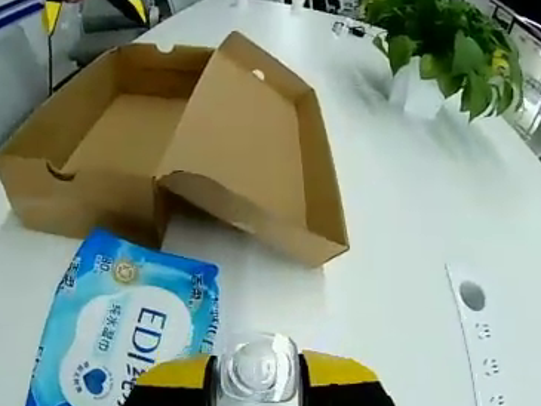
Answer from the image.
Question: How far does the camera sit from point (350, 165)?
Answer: The distance between the lens and point (350, 165) is 40.9cm.

